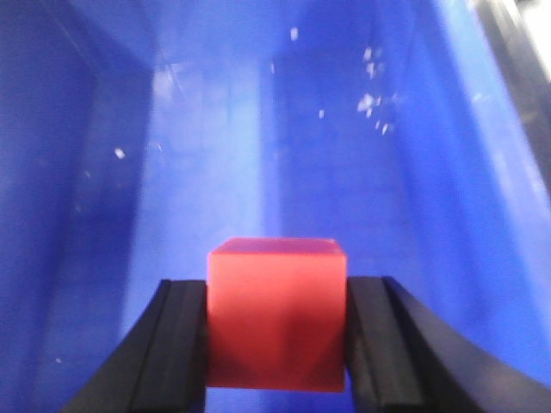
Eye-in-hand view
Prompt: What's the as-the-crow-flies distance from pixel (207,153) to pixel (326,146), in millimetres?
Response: Approximately 117 millimetres.

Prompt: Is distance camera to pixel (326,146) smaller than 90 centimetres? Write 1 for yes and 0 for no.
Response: 1

